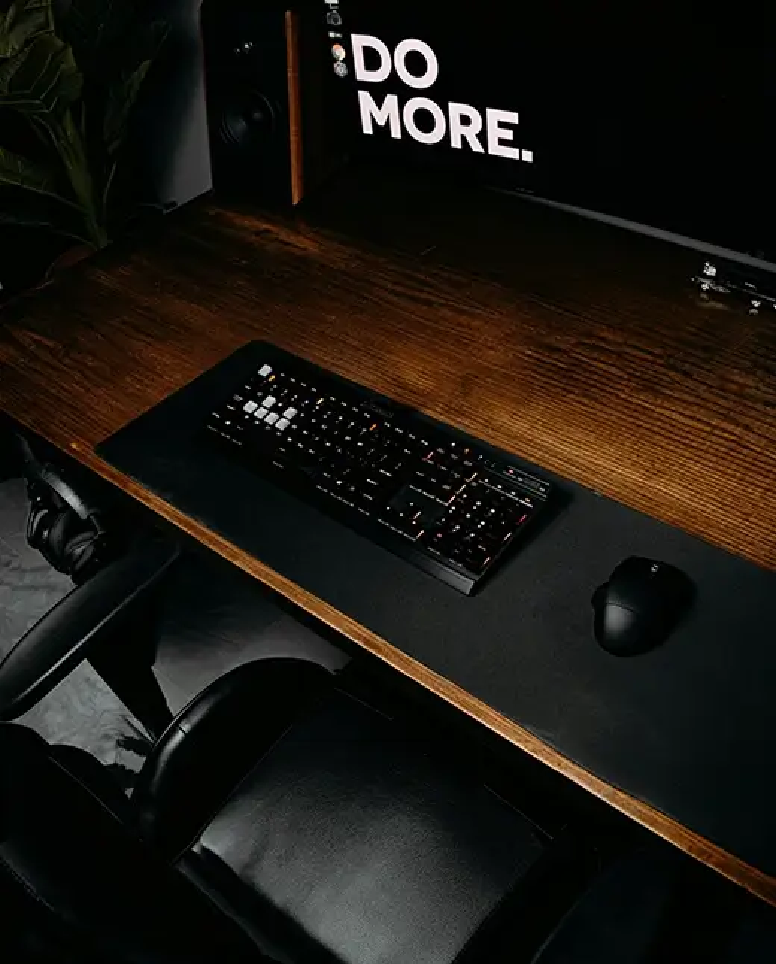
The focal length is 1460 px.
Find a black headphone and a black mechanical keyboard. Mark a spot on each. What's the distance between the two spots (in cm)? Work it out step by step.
Black headphone: pixel (63, 521), depth: about 180.8 cm
Black mechanical keyboard: pixel (378, 467), depth: about 167.8 cm
Difference in the image plane: about 39.6 cm
Depth difference = 180.8 - 167.8 = 13.0 cm
Distance = sqrt(difference in the image plane^2 + depth difference^2) = sqrt(39.6^2 + 13.0^2) = 41.7 cm
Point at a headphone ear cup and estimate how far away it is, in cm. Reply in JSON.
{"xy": [63, 537], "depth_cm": 180.3}
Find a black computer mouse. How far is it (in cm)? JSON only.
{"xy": [640, 605], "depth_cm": 150.2}
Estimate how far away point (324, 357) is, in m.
1.868
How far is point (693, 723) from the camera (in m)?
1.457
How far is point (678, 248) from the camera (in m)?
2.000
